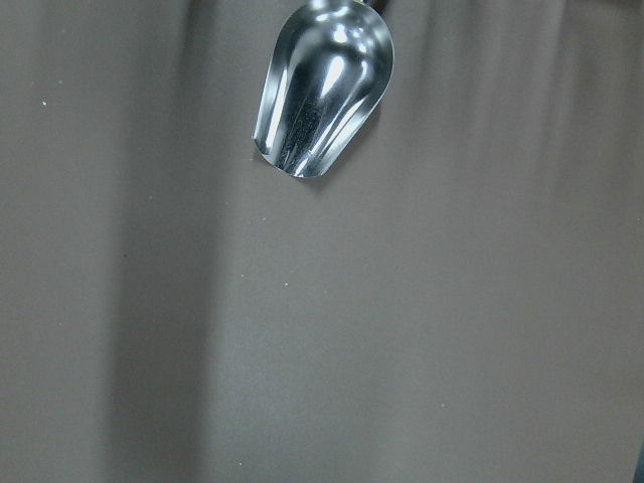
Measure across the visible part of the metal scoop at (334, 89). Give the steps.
Actual size: about 9.4 cm
Edge pixels: (269, 70), (377, 102)
Apparent size = sqrt((377 - 269)^2 + (102 - 70)^2) = 113 px
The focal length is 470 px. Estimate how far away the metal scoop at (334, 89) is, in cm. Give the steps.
Depth = focal length * actual size / apparent size = 470 * 9.4 / 113 = 39.1 cm
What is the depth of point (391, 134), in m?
0.418
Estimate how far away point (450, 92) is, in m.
0.418
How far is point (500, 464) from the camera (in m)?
0.454
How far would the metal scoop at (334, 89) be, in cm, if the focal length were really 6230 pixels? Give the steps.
Depth = focal length * actual size / apparent size = 6230 * 9.4 / 113 = 518.2 cm
